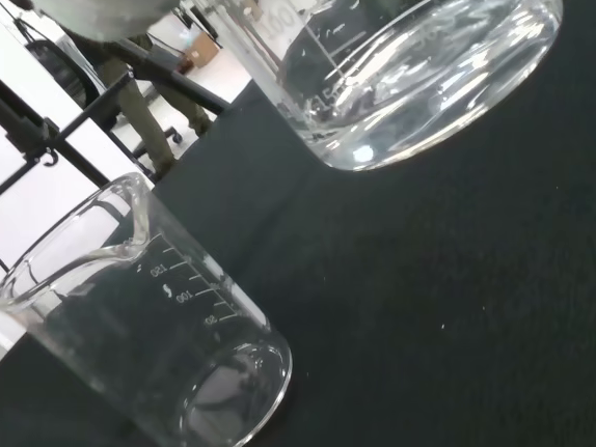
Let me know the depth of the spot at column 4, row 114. I'd estimate 70.7 centimeters.
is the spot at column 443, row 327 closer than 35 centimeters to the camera yes
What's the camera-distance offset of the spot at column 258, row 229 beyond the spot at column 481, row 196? by 10.9 centimeters
